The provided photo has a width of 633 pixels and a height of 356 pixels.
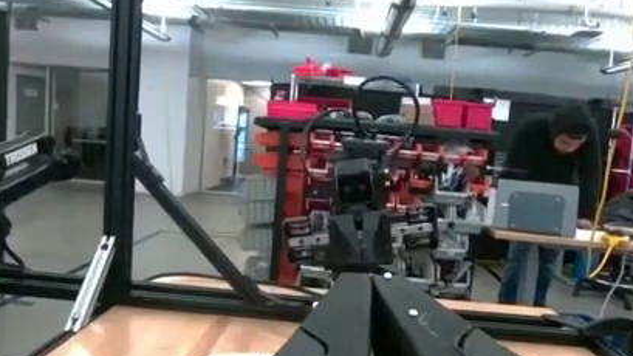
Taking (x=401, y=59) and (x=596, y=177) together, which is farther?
(x=401, y=59)

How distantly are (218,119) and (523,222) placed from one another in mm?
3379

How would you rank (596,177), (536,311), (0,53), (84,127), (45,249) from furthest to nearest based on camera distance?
1. (84,127)
2. (45,249)
3. (0,53)
4. (596,177)
5. (536,311)

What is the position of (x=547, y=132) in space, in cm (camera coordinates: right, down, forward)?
(114.9, -22.6, 249.2)

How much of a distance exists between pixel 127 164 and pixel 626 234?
2386mm

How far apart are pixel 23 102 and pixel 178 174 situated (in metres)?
1.537

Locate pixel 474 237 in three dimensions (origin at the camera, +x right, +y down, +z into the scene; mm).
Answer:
(802, 304, 2529)

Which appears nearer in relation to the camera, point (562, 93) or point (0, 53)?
point (0, 53)

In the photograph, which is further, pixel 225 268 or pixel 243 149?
pixel 243 149

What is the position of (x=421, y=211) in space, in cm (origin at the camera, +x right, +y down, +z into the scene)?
(12.9, 4.1, 61.1)

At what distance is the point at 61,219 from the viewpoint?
12.964ft

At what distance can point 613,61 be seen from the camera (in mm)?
4688

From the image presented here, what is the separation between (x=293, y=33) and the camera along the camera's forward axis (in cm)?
491.1

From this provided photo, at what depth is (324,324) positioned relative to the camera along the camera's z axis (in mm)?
73

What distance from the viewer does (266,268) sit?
2621 mm

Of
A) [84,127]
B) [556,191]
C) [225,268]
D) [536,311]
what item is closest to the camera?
[225,268]

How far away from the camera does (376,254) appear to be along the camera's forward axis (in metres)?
0.553

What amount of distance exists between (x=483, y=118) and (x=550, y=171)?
1.673 feet

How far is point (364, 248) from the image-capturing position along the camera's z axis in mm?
545

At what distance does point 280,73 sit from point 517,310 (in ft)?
14.162

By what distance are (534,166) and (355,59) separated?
2745 mm

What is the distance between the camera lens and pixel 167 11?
4798 millimetres

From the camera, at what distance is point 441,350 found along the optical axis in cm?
6.5
